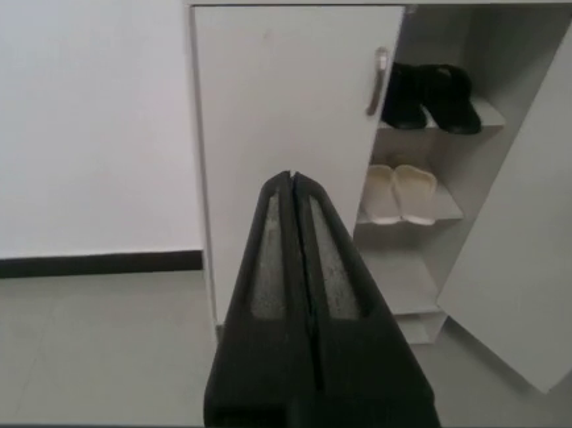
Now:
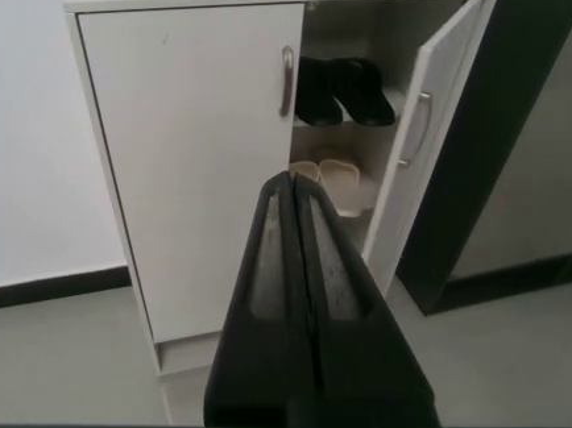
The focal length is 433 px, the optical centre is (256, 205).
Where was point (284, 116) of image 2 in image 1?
[369, 117]
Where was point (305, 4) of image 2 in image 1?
[405, 7]
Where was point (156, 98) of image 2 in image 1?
[252, 89]
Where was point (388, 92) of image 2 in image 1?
[475, 101]
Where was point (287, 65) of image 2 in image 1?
[380, 66]
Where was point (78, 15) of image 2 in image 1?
[193, 7]
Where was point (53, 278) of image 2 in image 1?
[129, 253]
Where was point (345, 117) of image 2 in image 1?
[430, 123]
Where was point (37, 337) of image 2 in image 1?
[110, 306]
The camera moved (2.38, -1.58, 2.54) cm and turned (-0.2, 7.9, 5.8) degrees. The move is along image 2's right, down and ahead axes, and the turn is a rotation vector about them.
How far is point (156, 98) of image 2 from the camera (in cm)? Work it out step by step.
Same point in image 1: (252, 89)
Lens distortion: small
With the camera's turn undone = (252, 89) rotated by (0.2, -7.9, -5.8) degrees = (180, 90)
Shift in x = 180 - 156 = 24 px
Pixels from centre = 180 - 256 = -76 px
Depth = (focal length × move right - pixels from centre × move ahead) / shift = (433 × 2.38 - (-76) × 2.54) / 24 = (1030.54 - (-193.04)) / 24 = 1223.58 / 24 = 51.0 cm
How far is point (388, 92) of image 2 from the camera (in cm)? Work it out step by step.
Same point in image 1: (475, 101)
Lens distortion: small
With the camera's turn undone = (475, 101) rotated by (0.2, -7.9, -5.8) degrees = (394, 88)
Shift in x = 394 - 388 = 6 px, too small to triangulate
Estimated depth ≈ 78.5 cm
